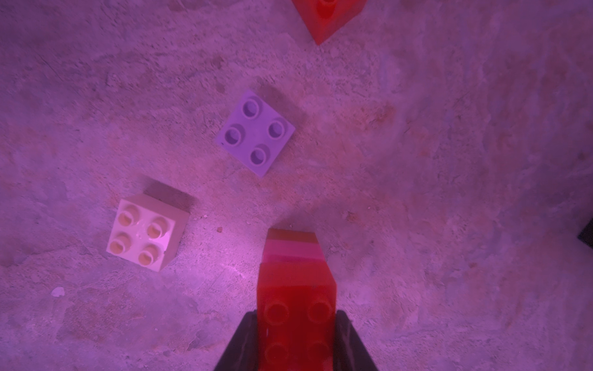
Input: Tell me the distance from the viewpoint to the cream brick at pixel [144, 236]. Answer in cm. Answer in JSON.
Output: {"answer_cm": 12.3}
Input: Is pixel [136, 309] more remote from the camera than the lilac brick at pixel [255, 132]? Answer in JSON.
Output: {"answer": true}
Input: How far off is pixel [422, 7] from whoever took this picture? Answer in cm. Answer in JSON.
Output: {"answer_cm": 13.3}
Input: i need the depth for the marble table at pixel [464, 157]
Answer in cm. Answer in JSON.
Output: {"answer_cm": 14.4}
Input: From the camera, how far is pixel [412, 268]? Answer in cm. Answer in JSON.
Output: {"answer_cm": 15.2}
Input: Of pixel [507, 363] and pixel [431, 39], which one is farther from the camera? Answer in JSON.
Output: {"answer": "pixel [507, 363]"}
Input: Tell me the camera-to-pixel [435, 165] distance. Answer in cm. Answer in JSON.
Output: {"answer_cm": 14.4}
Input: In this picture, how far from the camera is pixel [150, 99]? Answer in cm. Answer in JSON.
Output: {"answer_cm": 13.2}
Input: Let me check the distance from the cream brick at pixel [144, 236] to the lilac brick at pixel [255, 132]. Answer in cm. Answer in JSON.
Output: {"answer_cm": 8.4}
